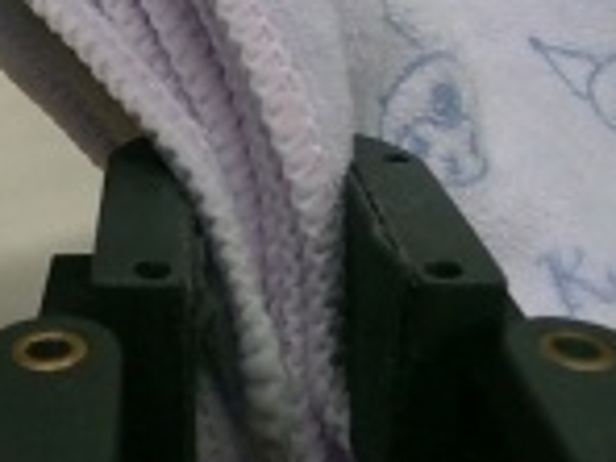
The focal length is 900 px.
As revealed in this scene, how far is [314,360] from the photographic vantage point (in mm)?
95

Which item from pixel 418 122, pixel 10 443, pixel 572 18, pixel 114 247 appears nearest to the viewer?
pixel 10 443

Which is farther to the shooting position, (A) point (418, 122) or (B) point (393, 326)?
(A) point (418, 122)

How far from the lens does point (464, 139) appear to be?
12.5 cm

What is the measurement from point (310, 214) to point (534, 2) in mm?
69

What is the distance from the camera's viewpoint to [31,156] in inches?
12.22

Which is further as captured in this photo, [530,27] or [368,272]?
[530,27]

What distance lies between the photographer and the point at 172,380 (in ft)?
0.249

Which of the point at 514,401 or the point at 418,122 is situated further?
the point at 418,122

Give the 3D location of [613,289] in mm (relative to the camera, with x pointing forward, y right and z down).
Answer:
(129, 40, 7)

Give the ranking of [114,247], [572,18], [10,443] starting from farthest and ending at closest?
[572,18] > [114,247] > [10,443]

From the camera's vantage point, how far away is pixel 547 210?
0.422ft

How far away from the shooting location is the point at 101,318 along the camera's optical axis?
7.4cm

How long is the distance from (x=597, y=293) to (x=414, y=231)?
0.050 m

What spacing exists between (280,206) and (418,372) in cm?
2.3

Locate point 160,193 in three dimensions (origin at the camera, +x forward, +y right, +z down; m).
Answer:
(0.089, -0.015, -0.004)

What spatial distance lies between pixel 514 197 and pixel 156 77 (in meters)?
0.056

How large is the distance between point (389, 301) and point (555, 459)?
0.022m

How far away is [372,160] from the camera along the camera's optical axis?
3.87 inches

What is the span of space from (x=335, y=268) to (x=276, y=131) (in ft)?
0.051

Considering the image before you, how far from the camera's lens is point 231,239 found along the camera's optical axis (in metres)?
0.093

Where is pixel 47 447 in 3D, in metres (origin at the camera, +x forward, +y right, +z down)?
(0.058, -0.017, 0.014)

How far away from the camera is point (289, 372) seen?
9.4cm
